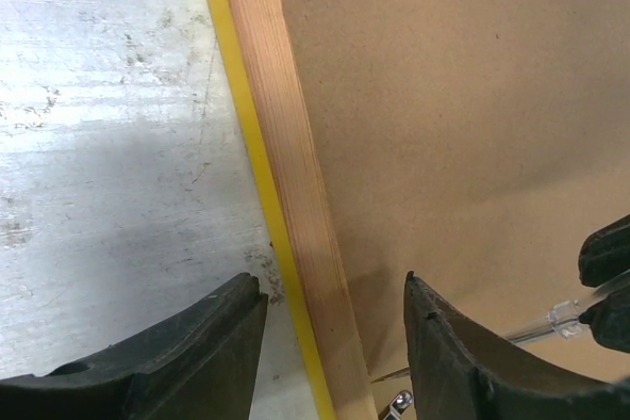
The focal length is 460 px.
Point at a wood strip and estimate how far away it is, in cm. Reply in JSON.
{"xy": [265, 17], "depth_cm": 13.4}
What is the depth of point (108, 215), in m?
0.131
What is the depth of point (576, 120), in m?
0.203
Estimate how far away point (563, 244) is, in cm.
21.0
